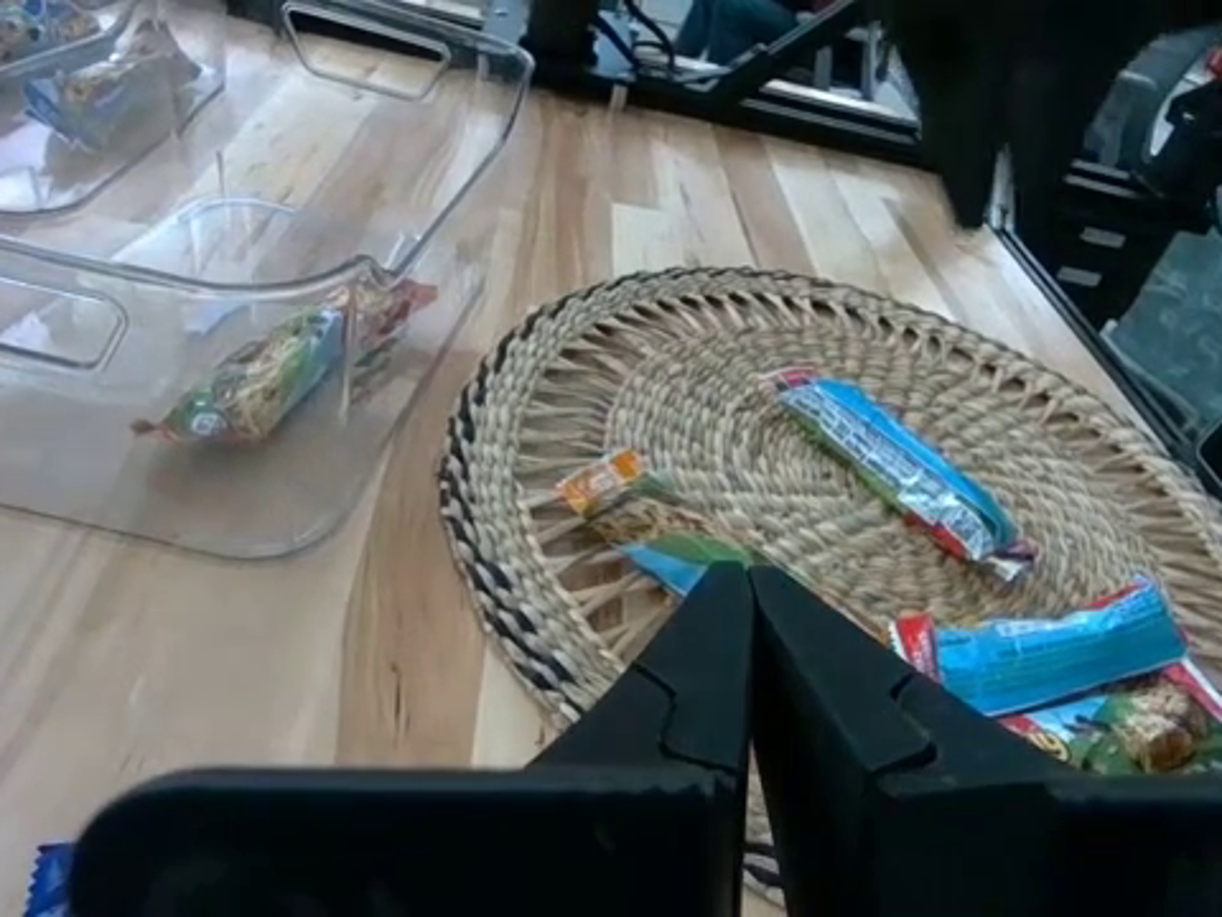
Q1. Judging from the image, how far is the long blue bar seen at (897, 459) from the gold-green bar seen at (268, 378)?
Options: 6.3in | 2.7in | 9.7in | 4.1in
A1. 9.7in

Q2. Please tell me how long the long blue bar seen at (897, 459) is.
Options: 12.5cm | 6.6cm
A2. 12.5cm

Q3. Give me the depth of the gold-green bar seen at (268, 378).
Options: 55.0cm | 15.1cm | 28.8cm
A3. 28.8cm

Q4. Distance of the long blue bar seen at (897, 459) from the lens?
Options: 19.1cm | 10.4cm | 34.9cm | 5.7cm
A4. 34.9cm

